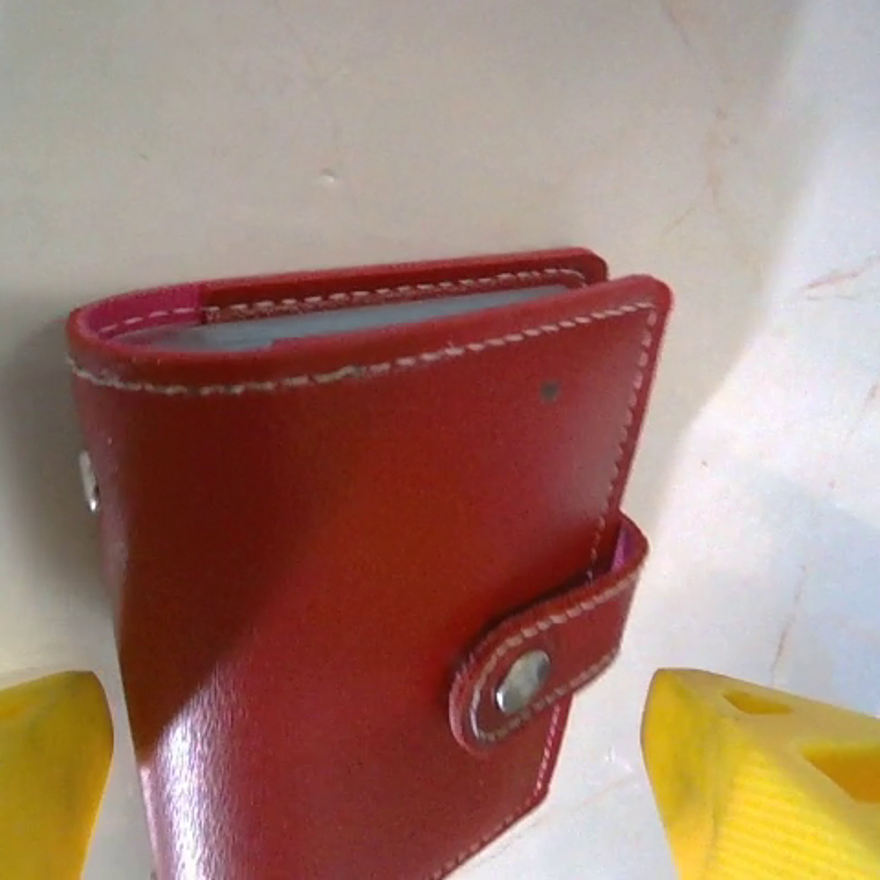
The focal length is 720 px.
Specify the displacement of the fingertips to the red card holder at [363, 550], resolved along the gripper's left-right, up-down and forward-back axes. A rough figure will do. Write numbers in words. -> Left by zero centimetres, then up by three centimetres, then back by zero centimetres
